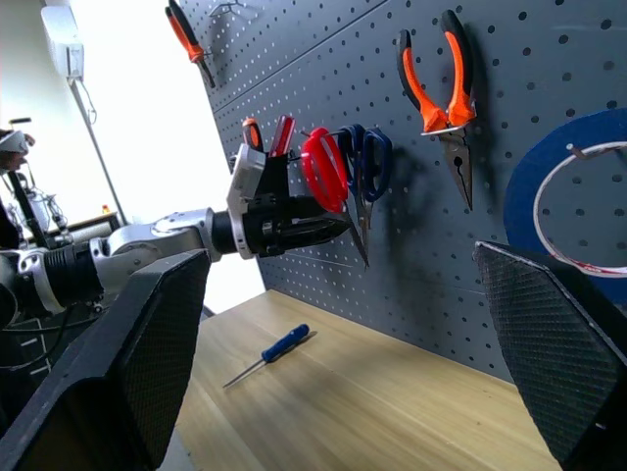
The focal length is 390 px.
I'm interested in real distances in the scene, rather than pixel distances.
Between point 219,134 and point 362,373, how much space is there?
54.7 cm

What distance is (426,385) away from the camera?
1.413ft

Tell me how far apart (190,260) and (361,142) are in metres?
0.342

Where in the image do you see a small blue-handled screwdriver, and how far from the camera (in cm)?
(285, 343), 58.2 cm

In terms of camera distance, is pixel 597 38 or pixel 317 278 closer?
pixel 597 38

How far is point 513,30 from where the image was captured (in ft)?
0.892

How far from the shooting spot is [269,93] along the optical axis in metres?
0.574

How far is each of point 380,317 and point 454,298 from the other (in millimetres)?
148

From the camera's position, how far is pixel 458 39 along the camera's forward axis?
0.965 feet

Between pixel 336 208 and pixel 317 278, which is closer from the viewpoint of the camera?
pixel 336 208

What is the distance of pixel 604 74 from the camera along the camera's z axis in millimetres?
237

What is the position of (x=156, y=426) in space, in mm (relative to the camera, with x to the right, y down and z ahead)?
(-27, 34, 68)

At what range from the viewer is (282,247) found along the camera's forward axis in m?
0.419

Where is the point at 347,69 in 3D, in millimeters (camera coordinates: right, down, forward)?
(42, -183, 423)

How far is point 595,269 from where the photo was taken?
233mm

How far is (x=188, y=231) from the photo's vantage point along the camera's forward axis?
0.401 metres

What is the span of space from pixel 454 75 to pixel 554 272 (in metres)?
0.296

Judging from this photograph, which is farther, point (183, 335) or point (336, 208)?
point (336, 208)
